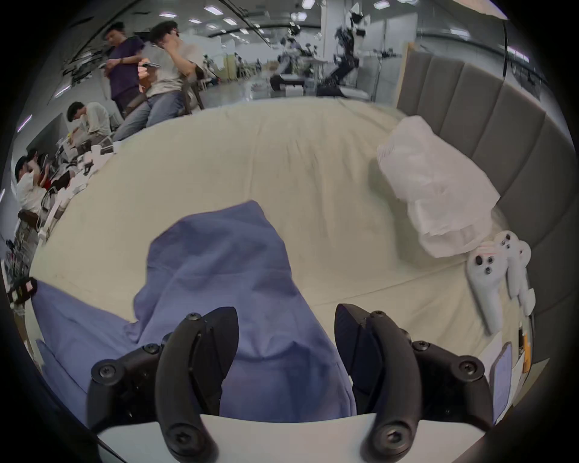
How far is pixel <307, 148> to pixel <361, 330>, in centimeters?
Estimated: 28.7 cm.
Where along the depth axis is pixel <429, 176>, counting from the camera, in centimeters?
Close to 15.8 cm.
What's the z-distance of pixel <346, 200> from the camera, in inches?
Close to 8.3 in.
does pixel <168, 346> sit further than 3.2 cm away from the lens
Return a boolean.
True
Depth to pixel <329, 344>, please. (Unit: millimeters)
About 119 mm.
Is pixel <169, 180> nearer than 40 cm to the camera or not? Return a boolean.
True
